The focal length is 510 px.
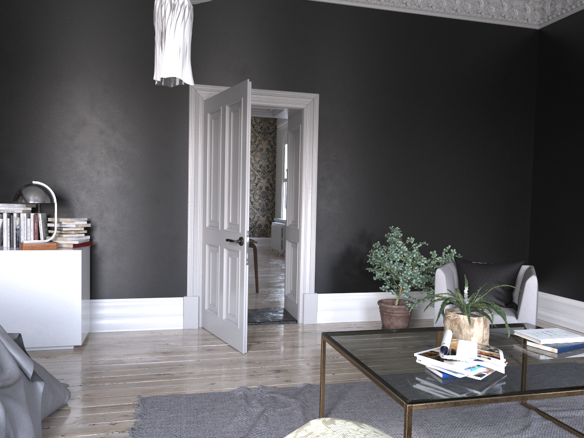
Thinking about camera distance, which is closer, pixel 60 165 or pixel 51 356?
pixel 51 356

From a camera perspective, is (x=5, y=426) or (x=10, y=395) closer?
(x=5, y=426)

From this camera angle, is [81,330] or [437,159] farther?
[437,159]

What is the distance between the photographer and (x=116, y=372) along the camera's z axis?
12.8ft

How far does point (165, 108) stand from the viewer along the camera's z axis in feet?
16.9

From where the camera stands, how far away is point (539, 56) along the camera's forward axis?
6.18m

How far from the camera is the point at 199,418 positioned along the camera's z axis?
3079 millimetres

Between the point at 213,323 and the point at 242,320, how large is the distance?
74 cm

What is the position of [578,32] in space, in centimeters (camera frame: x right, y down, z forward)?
(317, -218, 561)

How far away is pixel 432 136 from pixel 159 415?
433cm

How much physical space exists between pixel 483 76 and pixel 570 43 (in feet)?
3.13

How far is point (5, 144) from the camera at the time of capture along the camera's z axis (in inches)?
189

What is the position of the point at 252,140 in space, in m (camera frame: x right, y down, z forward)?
(-1.12, -2.54, 14.48)

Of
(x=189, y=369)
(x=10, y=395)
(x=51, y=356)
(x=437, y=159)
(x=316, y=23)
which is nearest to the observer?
(x=10, y=395)

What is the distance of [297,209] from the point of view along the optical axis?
5858 mm

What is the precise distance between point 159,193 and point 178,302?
115 cm

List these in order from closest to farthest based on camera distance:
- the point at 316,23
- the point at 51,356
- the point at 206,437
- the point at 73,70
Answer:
the point at 206,437 < the point at 51,356 < the point at 73,70 < the point at 316,23

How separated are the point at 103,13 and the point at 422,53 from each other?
3.46 meters

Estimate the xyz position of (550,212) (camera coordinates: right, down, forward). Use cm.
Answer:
(306, -20, 599)

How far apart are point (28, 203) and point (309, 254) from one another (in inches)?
113

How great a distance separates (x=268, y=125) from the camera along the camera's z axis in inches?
574

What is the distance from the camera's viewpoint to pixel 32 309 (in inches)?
171

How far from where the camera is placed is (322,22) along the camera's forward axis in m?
5.51
